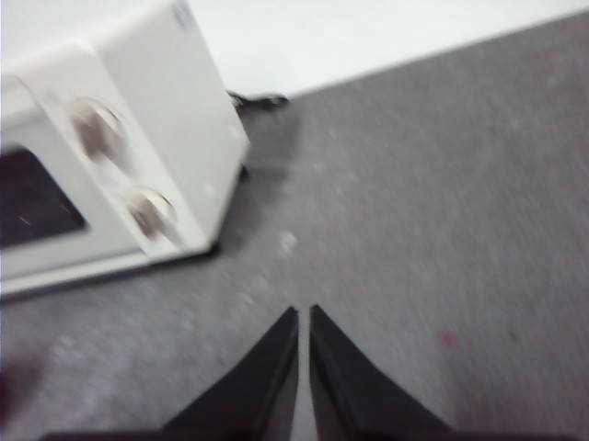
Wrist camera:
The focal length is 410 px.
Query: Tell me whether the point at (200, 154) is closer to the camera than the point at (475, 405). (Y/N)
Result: N.
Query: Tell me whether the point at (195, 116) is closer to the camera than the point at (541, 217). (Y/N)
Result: N.
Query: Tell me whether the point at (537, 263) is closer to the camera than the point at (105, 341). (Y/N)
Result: Y.
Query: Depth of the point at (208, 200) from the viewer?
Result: 14.8in.
